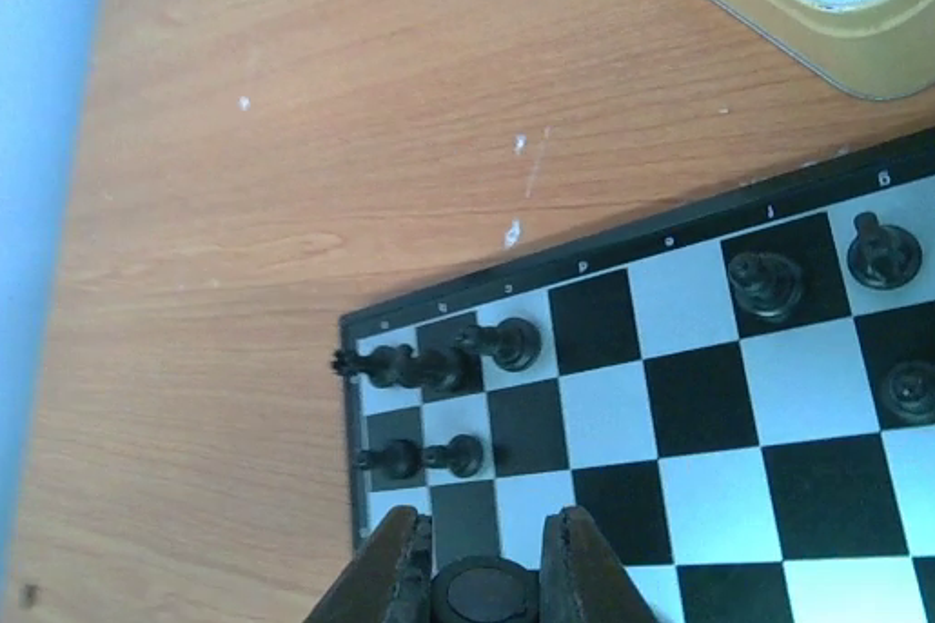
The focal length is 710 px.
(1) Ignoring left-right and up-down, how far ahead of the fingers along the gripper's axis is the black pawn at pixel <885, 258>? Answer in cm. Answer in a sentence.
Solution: In the gripper's forward direction, the gap from the tips to the black pawn at pixel <885, 258> measures 9.5 cm.
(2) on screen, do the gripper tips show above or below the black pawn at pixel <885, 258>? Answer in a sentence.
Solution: The gripper tips appear below the black pawn at pixel <885, 258> in the frame.
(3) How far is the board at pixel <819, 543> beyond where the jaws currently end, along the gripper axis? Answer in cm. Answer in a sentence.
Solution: In the gripper's forward direction, the gap from the tips to the board measures 7.0 cm.
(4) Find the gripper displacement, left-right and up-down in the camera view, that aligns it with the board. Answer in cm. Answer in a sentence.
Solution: To center the board on the tool axis, the gripper moves 8.9 cm right and 7.5 cm down.
